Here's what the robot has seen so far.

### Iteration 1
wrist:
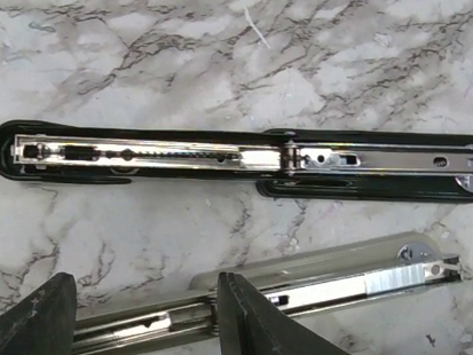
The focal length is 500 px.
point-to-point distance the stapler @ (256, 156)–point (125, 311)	9.8 cm
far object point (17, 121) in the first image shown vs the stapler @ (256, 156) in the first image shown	the stapler @ (256, 156) in the first image shown

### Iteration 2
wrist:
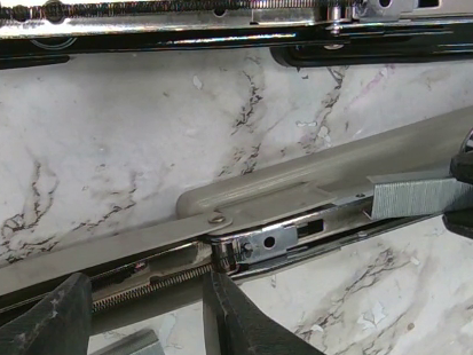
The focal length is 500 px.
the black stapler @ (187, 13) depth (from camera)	13.9 cm

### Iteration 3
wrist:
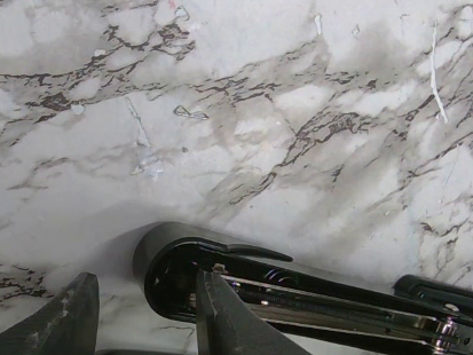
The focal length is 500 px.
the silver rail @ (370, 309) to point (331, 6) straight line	11.2 cm
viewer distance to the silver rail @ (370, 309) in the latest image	19.3 cm

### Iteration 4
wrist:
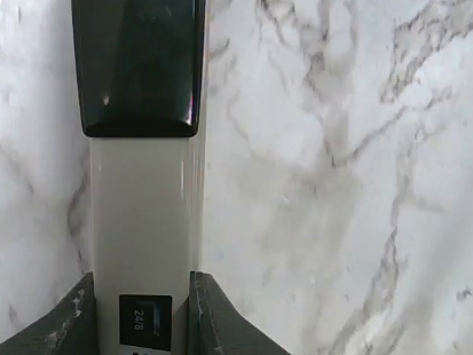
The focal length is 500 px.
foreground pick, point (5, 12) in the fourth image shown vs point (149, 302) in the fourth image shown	point (149, 302) in the fourth image shown
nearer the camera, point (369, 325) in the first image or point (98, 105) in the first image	point (98, 105) in the first image
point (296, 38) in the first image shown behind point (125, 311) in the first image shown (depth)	6.6 cm
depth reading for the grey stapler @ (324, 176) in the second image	19.2 cm
